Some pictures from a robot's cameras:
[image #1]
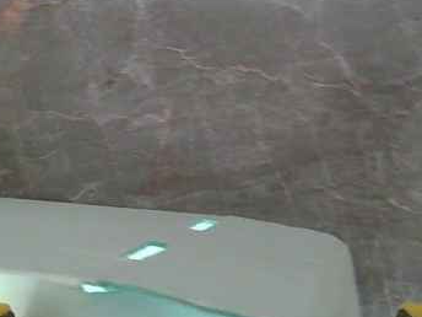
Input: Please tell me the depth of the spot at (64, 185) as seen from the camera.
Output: 210 mm
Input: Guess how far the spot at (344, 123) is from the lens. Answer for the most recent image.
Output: 171 mm
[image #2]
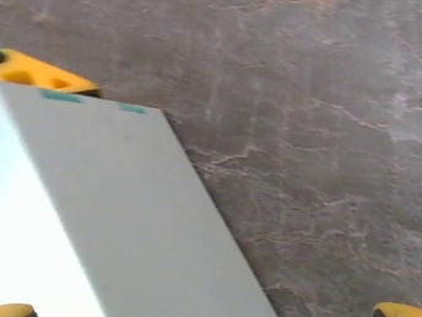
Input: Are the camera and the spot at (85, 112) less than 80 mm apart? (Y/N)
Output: N
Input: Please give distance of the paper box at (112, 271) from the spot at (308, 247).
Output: 97 mm
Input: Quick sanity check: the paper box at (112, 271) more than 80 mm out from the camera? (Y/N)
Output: Y
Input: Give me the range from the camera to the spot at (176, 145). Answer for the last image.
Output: 214 mm
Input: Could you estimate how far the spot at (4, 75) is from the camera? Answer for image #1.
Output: 213 mm
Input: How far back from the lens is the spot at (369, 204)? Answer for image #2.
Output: 188 mm
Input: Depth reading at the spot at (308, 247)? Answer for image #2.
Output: 200 mm
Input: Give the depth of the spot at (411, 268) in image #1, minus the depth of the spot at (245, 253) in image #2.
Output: -44 mm
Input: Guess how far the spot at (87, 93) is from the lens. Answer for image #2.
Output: 181 mm
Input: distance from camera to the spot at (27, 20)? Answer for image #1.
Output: 206 mm
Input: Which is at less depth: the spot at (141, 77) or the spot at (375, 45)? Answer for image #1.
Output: the spot at (375, 45)
